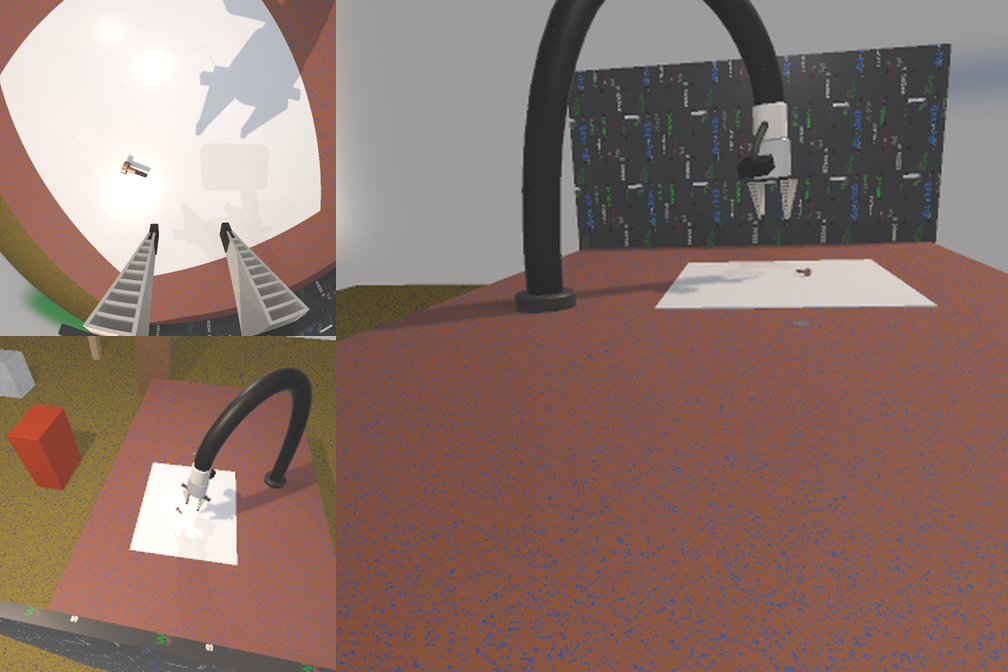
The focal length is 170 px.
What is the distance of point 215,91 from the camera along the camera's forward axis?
0.16m

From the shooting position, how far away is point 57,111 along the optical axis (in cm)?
17.6

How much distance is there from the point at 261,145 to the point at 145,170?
136 millimetres

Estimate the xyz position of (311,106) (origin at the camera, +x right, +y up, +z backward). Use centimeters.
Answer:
(17.6, 7.7, -14.6)

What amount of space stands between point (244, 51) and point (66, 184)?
27.8cm

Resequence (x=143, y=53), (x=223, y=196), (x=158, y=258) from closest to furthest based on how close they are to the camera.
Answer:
(x=143, y=53)
(x=223, y=196)
(x=158, y=258)

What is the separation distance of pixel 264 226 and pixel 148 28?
29.5cm

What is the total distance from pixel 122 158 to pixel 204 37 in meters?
0.16

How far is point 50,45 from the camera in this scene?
0.467 feet

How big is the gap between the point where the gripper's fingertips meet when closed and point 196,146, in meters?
0.10

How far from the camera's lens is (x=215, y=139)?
17.4 centimetres

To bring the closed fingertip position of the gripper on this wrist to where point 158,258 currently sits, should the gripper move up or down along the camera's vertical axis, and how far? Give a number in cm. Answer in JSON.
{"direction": "down", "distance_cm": 10.4}

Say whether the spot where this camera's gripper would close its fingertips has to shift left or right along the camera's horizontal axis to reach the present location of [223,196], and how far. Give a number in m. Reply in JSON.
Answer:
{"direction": "right", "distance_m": 0.053}

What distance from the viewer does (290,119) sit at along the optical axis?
0.15m

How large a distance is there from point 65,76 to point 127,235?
23.3cm

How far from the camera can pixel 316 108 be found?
0.478 ft

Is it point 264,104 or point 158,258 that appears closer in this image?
point 264,104

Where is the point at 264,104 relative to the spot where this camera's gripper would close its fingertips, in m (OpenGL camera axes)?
(0.089, 0.112, -0.043)

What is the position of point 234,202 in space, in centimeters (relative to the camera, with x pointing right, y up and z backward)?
(8.3, -4.4, -20.1)

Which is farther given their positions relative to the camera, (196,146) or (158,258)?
(158,258)

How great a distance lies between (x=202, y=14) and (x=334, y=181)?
298 mm

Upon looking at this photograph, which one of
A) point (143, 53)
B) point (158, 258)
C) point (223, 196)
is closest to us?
point (143, 53)

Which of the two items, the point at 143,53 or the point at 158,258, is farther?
the point at 158,258

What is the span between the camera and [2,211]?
4.901 ft

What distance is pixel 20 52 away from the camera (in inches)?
5.65

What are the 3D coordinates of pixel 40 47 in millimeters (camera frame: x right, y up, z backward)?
(-175, 163, -143)

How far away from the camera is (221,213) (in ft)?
0.68
